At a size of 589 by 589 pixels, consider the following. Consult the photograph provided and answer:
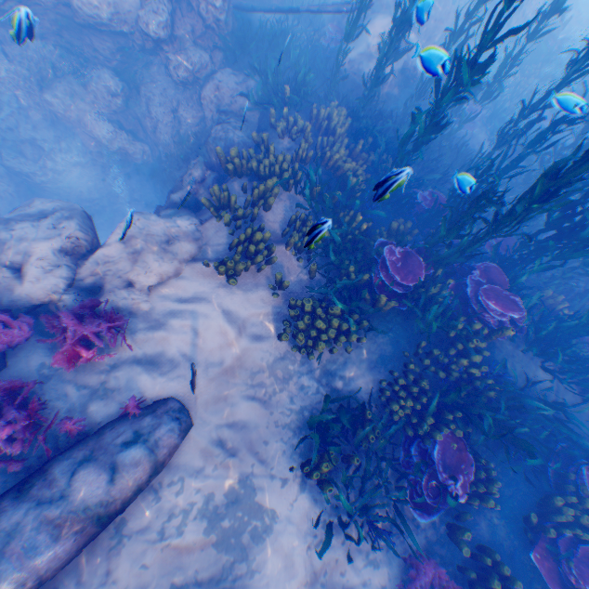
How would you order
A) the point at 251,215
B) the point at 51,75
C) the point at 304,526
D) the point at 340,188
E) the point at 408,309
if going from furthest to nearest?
1. the point at 51,75
2. the point at 340,188
3. the point at 251,215
4. the point at 408,309
5. the point at 304,526

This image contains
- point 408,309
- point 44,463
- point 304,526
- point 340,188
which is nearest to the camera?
point 44,463

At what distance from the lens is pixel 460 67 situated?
555cm

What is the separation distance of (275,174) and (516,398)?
7523 millimetres

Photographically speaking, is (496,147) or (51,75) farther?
(51,75)

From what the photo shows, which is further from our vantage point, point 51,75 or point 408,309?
point 51,75

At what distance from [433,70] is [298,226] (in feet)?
12.4

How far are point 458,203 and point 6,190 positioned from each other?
55.3ft

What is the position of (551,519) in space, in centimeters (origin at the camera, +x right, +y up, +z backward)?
(495, -434, -574)

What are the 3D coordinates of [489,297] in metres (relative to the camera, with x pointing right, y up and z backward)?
(4.29, -0.07, -6.55)

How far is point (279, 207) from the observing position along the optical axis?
760cm

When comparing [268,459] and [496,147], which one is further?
[496,147]

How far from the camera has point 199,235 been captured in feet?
22.2

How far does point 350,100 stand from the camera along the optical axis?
32.4ft

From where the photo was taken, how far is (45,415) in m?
4.73

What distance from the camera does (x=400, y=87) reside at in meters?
12.1

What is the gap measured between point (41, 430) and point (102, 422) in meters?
0.89

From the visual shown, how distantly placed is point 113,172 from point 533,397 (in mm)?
18060

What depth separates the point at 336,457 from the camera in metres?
5.87

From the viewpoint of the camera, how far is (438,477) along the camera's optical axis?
576 centimetres

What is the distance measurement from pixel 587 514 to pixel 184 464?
7.83 m

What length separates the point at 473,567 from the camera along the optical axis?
5682 millimetres

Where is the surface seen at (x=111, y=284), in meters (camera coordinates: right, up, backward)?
(-3.70, 0.20, -5.99)
